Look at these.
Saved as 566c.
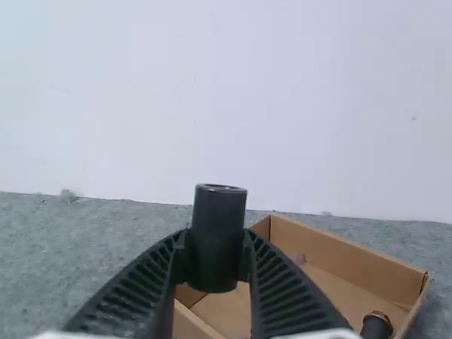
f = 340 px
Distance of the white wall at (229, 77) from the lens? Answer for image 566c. 400 mm
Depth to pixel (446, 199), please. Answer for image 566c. 402 mm
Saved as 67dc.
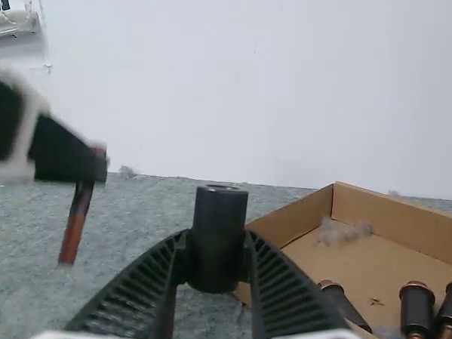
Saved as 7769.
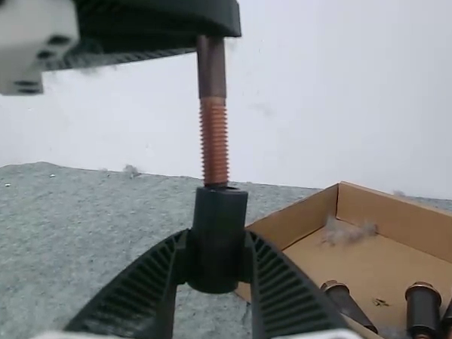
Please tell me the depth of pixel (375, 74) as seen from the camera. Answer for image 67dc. 360 mm
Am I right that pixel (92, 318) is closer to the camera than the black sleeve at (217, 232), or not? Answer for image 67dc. yes
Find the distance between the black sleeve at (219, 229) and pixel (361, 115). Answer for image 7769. 316 mm
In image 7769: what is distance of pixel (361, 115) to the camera 380 mm
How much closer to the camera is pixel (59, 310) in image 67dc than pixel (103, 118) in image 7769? 281 mm
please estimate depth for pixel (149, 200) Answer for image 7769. 432 mm
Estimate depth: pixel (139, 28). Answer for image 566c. 406 mm
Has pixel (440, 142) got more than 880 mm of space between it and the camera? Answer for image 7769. no
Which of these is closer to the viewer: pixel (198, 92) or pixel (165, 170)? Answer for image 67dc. pixel (198, 92)
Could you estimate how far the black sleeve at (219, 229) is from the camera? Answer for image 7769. 115 mm
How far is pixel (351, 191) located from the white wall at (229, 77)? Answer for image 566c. 203 mm
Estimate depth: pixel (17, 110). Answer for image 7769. 600 mm
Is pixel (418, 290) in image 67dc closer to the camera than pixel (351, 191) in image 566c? yes
